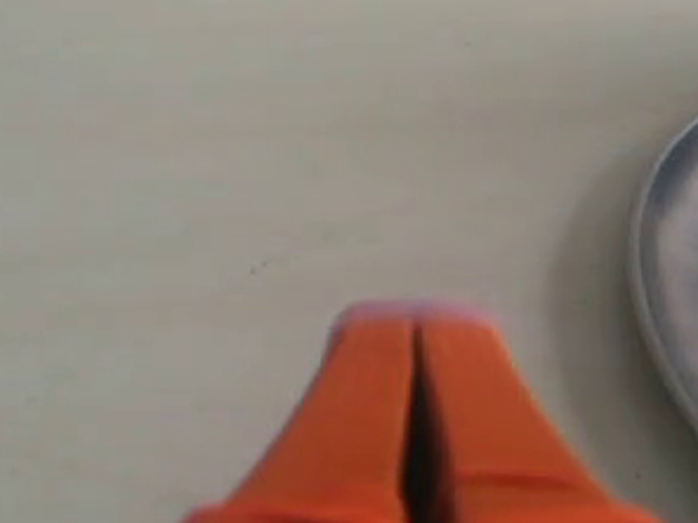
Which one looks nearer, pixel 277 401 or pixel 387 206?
pixel 277 401

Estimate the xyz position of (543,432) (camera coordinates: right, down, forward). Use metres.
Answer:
(0.016, 0.014, 0.096)

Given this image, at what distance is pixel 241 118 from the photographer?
43.2 centimetres

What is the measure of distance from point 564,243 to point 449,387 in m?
0.284

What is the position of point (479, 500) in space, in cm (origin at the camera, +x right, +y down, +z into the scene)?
(0.9, 1.7, 8.5)

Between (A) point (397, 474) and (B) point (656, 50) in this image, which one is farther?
(B) point (656, 50)

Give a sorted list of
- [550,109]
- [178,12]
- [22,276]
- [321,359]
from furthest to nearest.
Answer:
[178,12] → [550,109] → [22,276] → [321,359]

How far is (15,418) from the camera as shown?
1.098ft

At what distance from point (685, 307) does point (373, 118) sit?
13.9cm

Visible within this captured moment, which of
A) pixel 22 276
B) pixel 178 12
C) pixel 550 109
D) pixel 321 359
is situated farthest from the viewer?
pixel 178 12

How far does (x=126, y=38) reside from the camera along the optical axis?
18.63 inches

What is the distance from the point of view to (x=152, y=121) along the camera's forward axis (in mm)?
432

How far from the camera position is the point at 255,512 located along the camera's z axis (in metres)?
0.082

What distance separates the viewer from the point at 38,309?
1.193ft

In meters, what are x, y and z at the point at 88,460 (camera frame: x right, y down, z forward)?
(-0.068, 0.051, 0.324)

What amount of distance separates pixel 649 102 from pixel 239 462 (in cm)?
21.4

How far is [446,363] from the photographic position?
0.106 m

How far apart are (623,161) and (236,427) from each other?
0.170m

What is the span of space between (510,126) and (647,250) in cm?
8.8

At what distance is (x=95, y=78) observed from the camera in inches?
17.81

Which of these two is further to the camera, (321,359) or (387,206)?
(387,206)

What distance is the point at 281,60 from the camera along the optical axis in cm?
46.0

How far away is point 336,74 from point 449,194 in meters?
0.084
